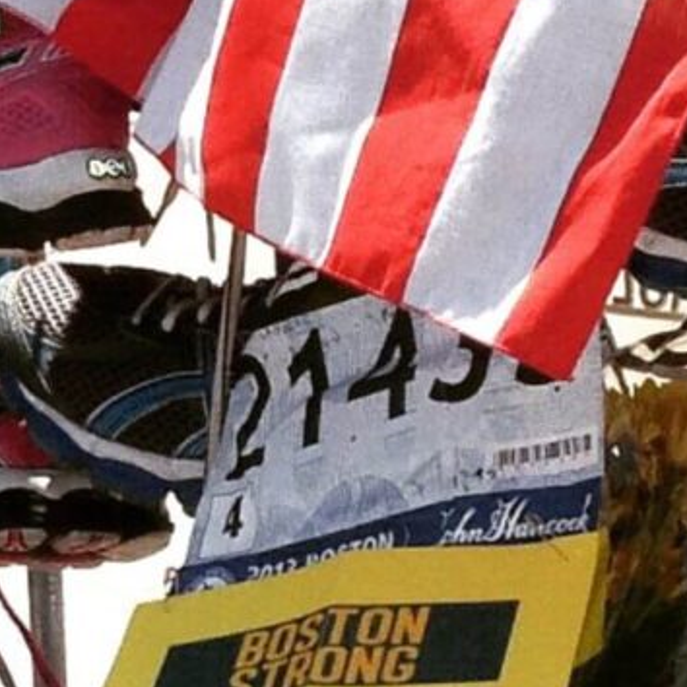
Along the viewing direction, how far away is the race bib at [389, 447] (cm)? 212.2 centimetres
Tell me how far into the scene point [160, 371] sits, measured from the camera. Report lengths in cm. 230.1 centimetres
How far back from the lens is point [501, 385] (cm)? 207.9 centimetres
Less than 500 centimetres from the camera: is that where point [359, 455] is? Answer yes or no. yes
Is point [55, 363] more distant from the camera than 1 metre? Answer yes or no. yes
